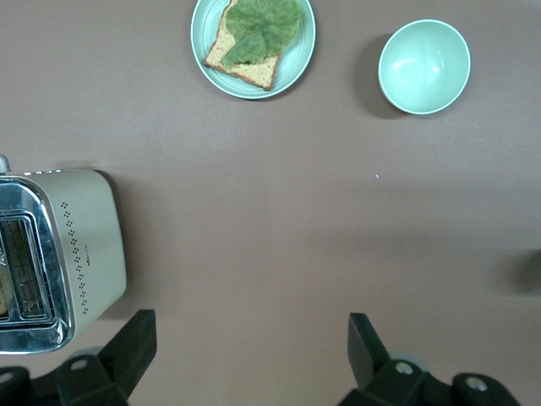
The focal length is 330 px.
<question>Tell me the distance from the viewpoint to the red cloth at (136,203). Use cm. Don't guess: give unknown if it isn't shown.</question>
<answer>unknown</answer>
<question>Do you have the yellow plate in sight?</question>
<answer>no</answer>
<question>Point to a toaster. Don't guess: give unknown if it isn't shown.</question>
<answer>(60,253)</answer>
